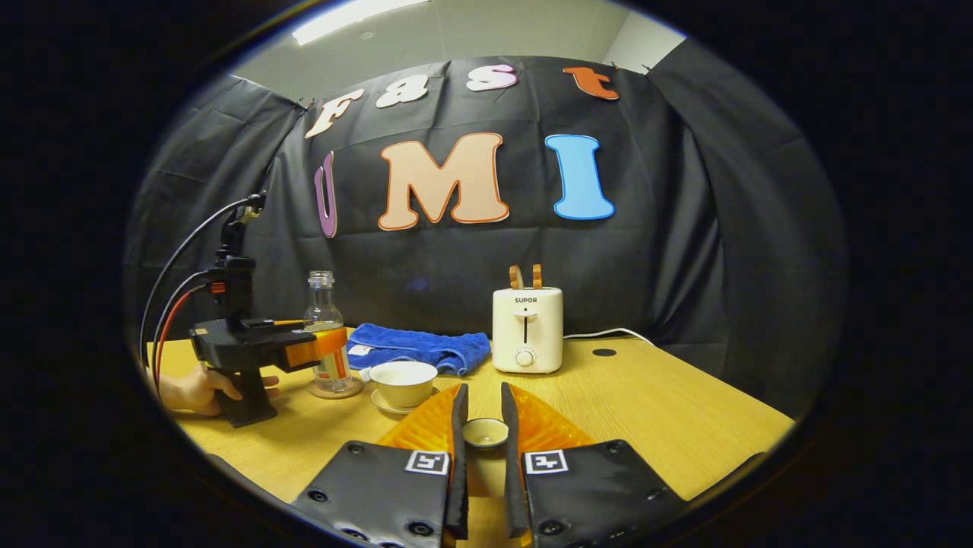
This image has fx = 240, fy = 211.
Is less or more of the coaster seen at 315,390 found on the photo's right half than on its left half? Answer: less
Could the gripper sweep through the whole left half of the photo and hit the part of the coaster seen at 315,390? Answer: yes
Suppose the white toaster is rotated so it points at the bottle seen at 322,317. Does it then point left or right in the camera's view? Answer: left
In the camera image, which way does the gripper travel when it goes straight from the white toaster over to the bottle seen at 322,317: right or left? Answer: left
